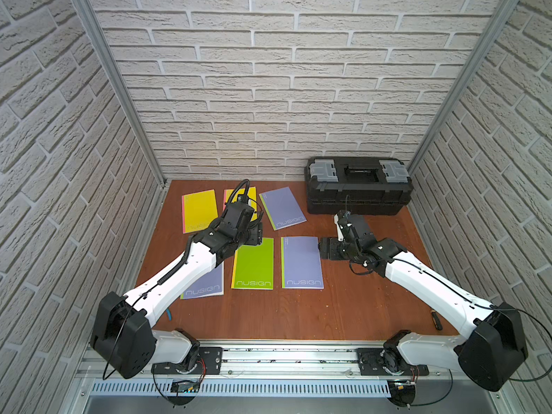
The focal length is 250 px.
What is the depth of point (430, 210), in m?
1.070
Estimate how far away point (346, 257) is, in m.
0.698
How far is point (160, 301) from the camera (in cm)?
44.3
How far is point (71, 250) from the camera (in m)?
0.704
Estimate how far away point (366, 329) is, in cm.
82.5
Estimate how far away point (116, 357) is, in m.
0.420
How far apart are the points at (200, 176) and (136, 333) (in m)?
0.942
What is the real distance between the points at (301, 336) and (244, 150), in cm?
77.6
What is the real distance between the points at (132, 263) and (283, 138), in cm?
80.3
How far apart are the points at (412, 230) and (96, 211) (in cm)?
117.8
